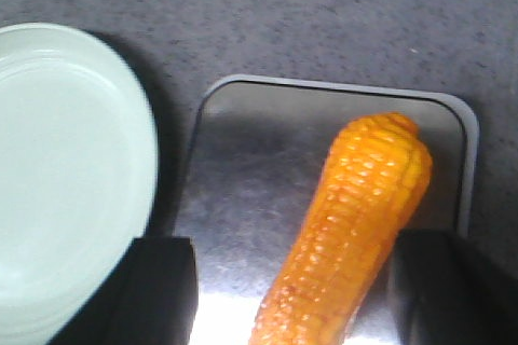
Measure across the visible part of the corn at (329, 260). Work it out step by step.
True size ~ 3.5 cm
Edges: (294, 243), (372, 282)
Size in the image = sqrt((372 - 294)**2 + (282 - 243)**2) = 87 px
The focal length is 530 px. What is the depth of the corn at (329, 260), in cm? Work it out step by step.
Distance = focal length * true size / size in the image = 530 * 3.5 / 87 = 21.3 cm
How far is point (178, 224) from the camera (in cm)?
28.1
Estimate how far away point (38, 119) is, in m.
0.342
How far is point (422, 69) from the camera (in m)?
0.304
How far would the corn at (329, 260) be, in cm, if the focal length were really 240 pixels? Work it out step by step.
Distance = focal length * true size / size in the image = 240 * 3.5 / 87 = 9.7 cm
